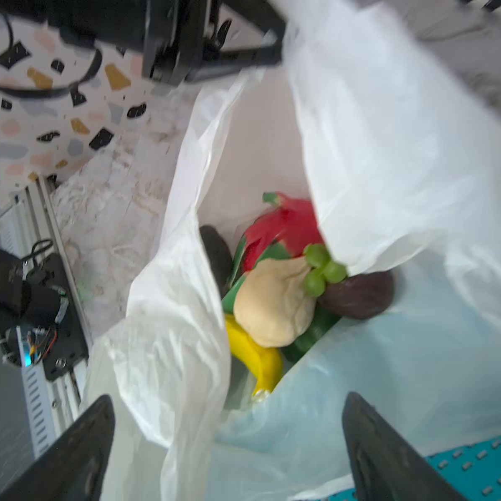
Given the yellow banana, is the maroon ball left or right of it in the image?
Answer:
right
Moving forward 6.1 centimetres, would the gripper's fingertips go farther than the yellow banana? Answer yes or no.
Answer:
no
